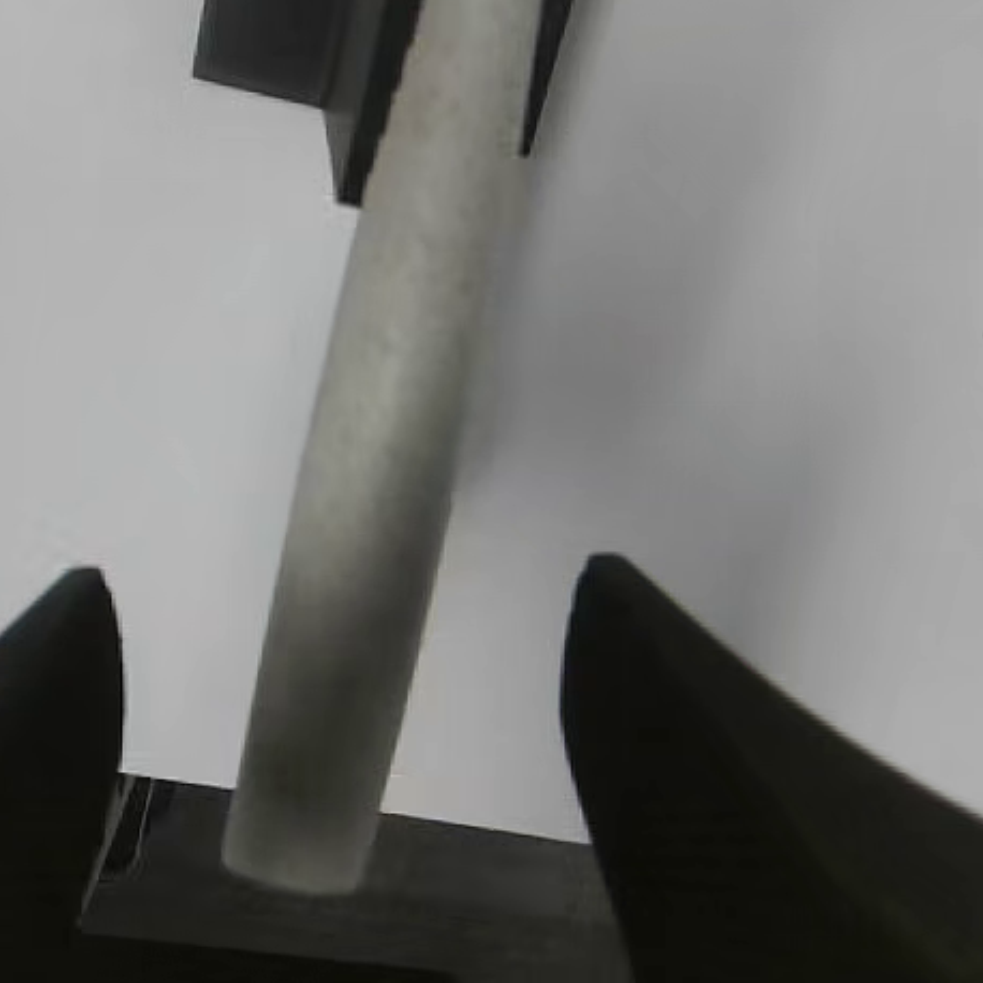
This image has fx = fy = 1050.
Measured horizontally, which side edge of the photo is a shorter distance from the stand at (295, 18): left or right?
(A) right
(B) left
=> B
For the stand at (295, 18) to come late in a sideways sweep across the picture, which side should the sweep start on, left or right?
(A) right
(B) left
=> A
